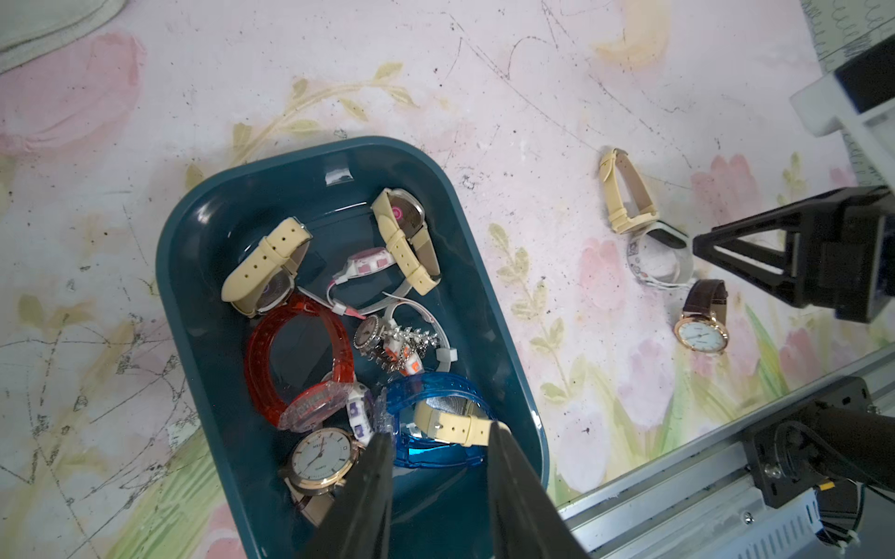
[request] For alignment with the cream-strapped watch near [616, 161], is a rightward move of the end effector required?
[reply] Yes
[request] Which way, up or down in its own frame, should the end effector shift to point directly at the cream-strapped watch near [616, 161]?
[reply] up
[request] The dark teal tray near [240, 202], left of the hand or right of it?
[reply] left
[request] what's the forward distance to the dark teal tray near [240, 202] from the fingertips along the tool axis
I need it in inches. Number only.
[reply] 4.8
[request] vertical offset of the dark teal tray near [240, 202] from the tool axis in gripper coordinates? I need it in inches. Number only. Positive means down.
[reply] -1.5
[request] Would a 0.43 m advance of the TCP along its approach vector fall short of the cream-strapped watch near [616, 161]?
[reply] No
